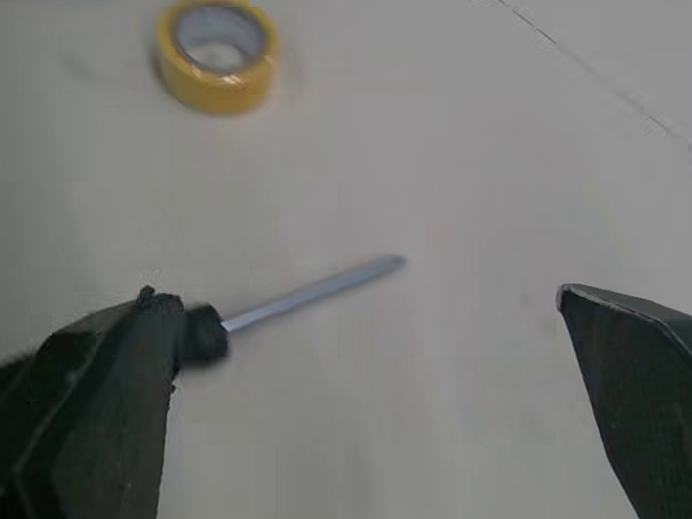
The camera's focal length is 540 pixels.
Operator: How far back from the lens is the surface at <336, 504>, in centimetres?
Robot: 15.4 centimetres.
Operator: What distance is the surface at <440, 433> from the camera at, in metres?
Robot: 0.170 metres.
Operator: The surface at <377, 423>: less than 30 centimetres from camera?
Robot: Yes.
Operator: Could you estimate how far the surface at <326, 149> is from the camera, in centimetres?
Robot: 20.4 centimetres.
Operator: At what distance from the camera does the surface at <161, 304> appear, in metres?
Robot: 0.090 metres.
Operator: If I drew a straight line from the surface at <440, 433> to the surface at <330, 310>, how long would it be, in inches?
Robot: 2.1 inches.
